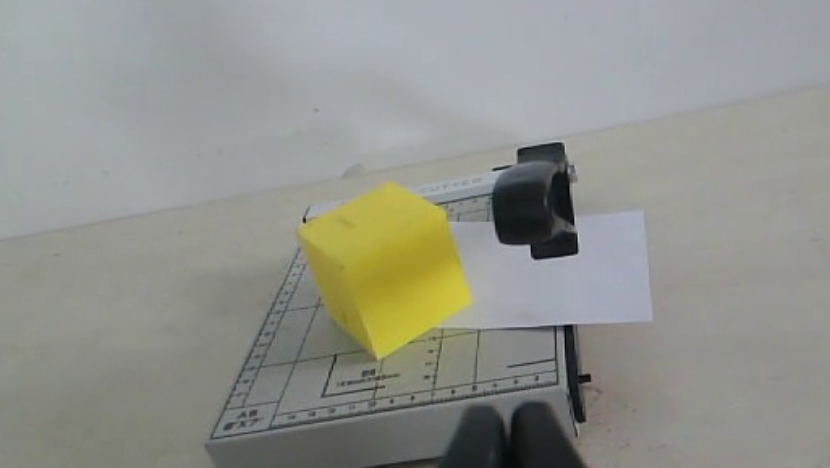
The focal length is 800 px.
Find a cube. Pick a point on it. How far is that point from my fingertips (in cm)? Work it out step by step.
Where the fingertips would meet: at (506, 459), depth ≈ 12.0 cm
Cube: at (381, 253), depth ≈ 38.9 cm
Forward = object depth - fingertip depth = 38.9 - 12.0 = 26.9 cm
Right of the fingertips ≈ -6.3 cm
Down from the fingertips ≈ -2.9 cm
Total distance = sqrt(forward^2 + right^2 + down^2) = sqrt(26.9^2 + (-6.3)^2 + (-2.9)^2) = 27.8 cm
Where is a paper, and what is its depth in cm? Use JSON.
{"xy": [597, 285], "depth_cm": 41.8}
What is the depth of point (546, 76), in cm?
66.1
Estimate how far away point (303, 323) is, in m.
0.456
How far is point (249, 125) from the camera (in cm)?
69.7
